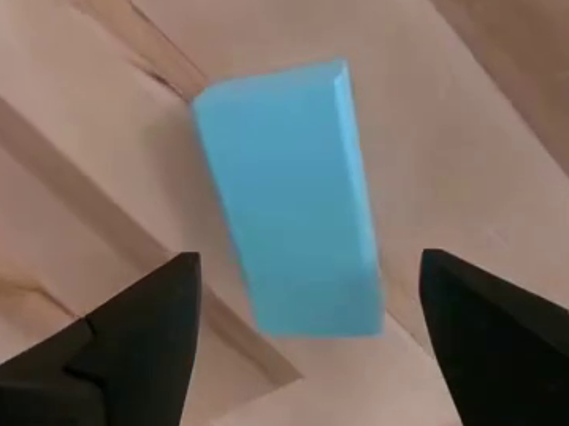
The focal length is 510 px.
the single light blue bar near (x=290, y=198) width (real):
1.2 inches
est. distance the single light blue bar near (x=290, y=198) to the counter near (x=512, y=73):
2.0 inches
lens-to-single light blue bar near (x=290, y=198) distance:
4.2 inches
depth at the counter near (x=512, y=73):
3.9 inches
